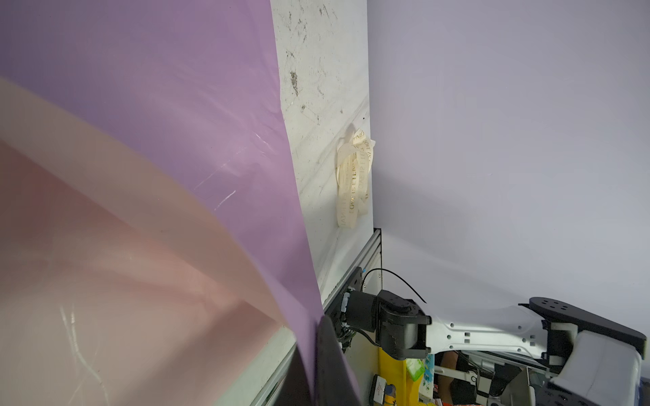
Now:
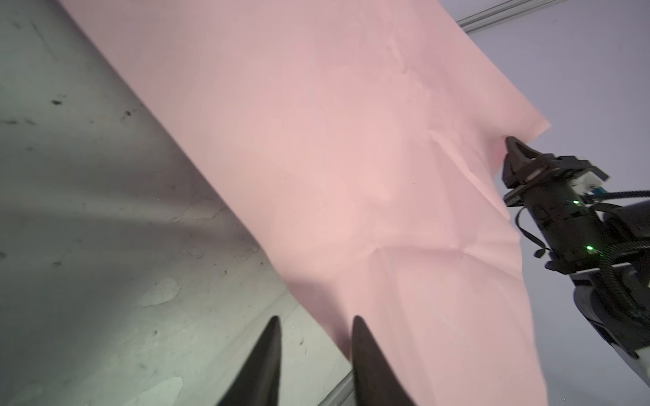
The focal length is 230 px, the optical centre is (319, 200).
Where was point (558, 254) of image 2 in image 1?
moved
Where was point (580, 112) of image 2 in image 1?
[527, 33]
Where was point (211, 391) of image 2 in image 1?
out of view
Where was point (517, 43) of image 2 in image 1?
out of view
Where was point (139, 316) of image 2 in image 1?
out of view
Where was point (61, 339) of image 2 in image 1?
out of view
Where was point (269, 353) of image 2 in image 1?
on the gripper
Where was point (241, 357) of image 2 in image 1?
out of view
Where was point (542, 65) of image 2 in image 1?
out of view
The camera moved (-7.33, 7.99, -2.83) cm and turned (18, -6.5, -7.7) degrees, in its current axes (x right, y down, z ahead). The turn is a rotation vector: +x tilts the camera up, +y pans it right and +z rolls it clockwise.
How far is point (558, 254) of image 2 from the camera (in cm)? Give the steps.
Same point in image 1: it moved, so can't triangulate
Depth ≈ 30.2 cm
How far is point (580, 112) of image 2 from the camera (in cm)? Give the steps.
Same point in image 1: (527, 33)
Lens distortion: small, but non-square pixels can throw off triangulation
Depth ≈ 53.3 cm
